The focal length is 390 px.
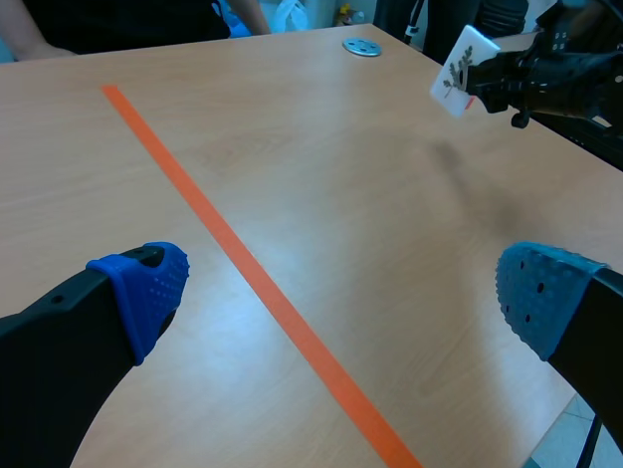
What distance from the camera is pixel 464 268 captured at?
0.386 m

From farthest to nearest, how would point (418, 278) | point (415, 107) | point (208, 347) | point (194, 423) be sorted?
point (415, 107)
point (418, 278)
point (208, 347)
point (194, 423)

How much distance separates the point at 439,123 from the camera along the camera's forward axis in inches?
22.50

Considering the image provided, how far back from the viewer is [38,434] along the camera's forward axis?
6.4 centimetres

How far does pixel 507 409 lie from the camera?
0.297 metres

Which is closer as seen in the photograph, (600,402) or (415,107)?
(600,402)

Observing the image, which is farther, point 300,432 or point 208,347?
point 208,347

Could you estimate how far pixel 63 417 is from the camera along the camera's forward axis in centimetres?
7.0

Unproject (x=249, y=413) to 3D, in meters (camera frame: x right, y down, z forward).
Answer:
(-0.042, 0.122, 0.263)

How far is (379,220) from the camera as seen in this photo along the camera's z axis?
40.9 cm

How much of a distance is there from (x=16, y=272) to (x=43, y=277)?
2.1 cm

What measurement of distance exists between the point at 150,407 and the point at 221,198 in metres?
0.202

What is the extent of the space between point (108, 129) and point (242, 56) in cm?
24.6

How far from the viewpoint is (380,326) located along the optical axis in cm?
32.6

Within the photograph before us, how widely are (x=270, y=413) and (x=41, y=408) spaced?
0.221 meters

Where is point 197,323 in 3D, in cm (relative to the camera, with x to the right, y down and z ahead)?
(-8.7, 6.8, 29.9)

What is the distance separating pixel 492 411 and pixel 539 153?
42.7 centimetres

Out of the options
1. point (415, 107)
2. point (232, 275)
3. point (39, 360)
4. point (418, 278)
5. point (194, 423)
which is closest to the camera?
point (39, 360)

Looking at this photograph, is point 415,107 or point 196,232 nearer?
point 196,232

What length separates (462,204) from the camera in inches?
18.04

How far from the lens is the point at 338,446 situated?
0.258 metres

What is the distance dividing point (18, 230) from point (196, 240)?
0.145m

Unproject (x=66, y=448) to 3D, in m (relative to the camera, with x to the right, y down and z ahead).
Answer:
(-0.045, 0.040, 0.071)
